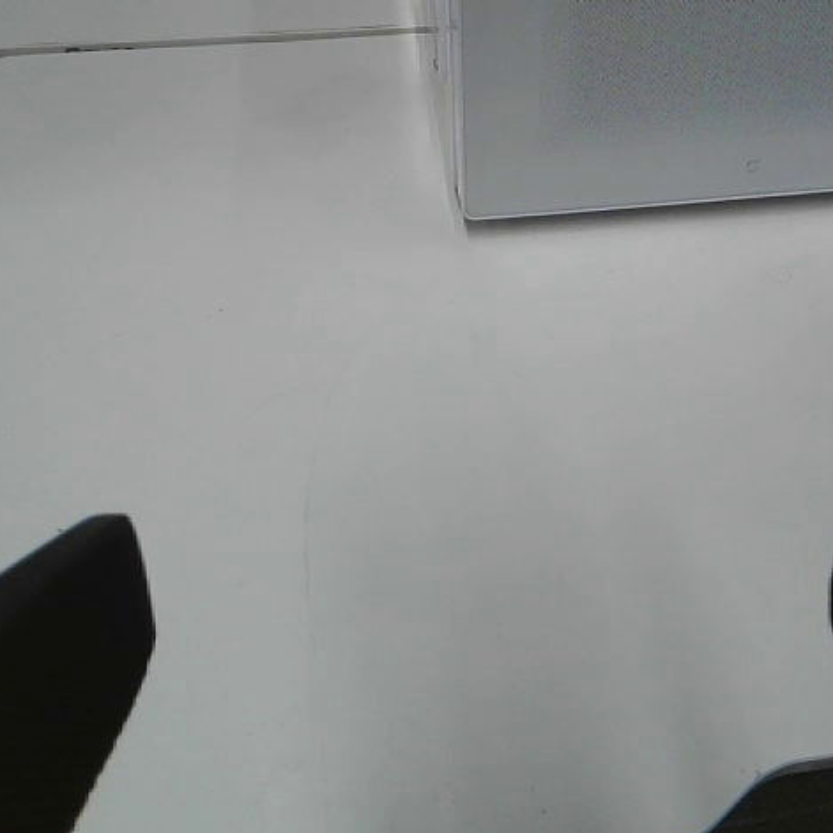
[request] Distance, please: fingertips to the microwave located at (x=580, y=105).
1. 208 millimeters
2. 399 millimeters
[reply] 2
